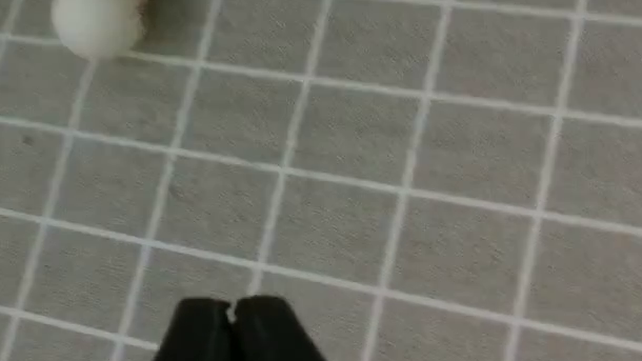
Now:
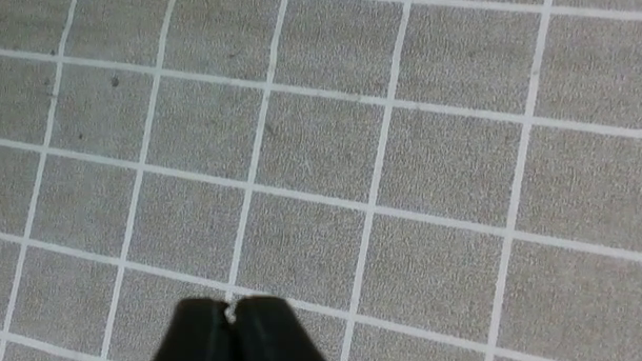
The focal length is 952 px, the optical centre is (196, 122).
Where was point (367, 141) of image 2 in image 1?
[261, 204]
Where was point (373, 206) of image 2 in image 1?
[261, 264]
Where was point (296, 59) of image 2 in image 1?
[202, 127]
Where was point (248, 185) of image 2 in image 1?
[147, 242]
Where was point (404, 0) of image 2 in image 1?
[304, 80]
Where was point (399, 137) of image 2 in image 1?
[291, 202]
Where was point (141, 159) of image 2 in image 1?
[46, 214]
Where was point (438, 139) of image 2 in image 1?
[327, 206]
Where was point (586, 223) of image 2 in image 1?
[456, 288]
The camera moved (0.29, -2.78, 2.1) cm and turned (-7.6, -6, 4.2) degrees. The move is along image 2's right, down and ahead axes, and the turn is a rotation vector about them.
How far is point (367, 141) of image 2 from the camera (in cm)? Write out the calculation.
In image 1: (261, 204)
Lens distortion: small
With the camera's turn undone = (261, 204) rotated by (7.6, 6, -4.2) degrees = (363, 69)
Disparity in y = 69 - 141 = -72 px
Pixels from centre = 69 - 122 = -53 px
Depth = (focal length * move down - pixels from centre * move ahead) / disparity = (952 * (-2.78) - (-53) * 2.1) / (-72) = (-2646.56 - (-111.3)) / (-72) = -2535.26 / (-72) = 35.2 cm
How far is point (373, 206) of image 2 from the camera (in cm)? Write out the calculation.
In image 1: (261, 264)
Lens distortion: small
With the camera's turn undone = (261, 264) rotated by (7.6, 6, -4.2) degrees = (367, 129)
Disparity in y = 129 - 206 = -77 px
Pixels from centre = 129 - 122 = 7 px
Depth = (focal length * move down - pixels from centre * move ahead) / disparity = (952 * (-2.78) - 7 * 2.1) / (-77) = (-2646.56 - 14.7) / (-77) = -2661.26 / (-77) = 34.6 cm
